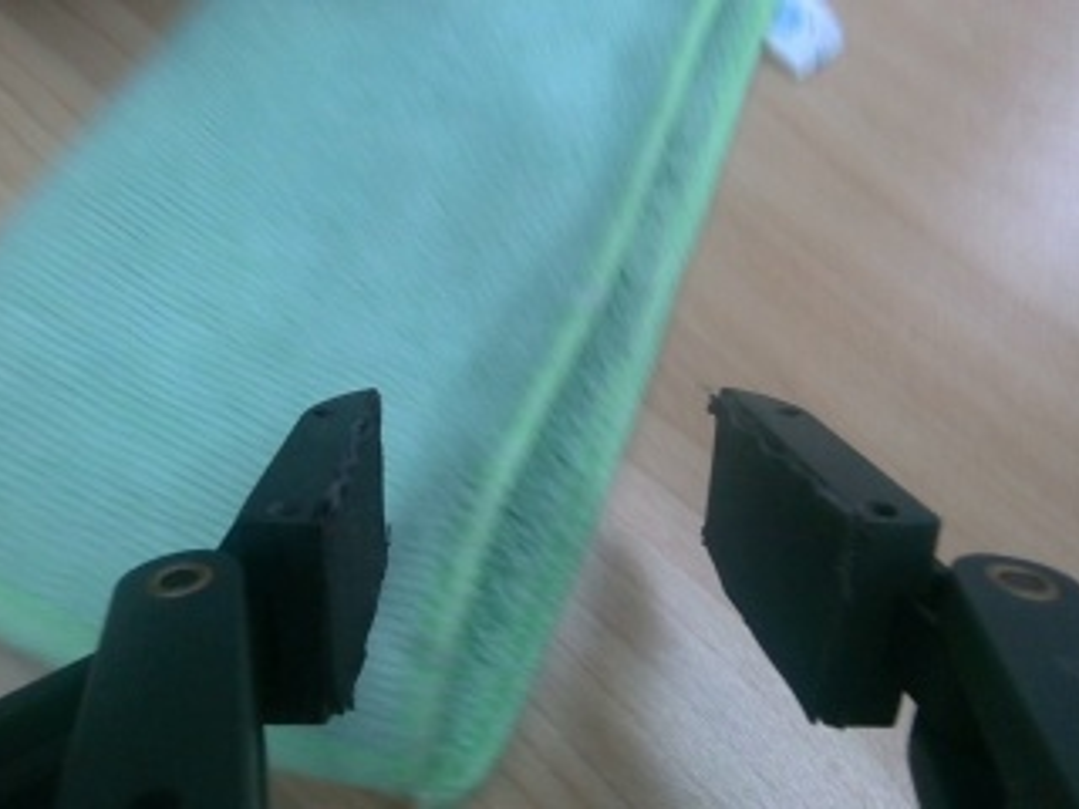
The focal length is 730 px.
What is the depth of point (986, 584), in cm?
6.4
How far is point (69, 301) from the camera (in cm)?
14.9
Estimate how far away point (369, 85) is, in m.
0.177
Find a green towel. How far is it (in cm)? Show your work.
Location: (379, 197)
Endpoints: (43, 186), (630, 426)
Size in the image = sqrt((630 - 43)^2 + (426 - 186)^2) = 634 px
Actual size ≈ 13.7 cm
Depth = focal length * actual size / size in the image = 730 * 13.7 / 634 = 15.8 cm
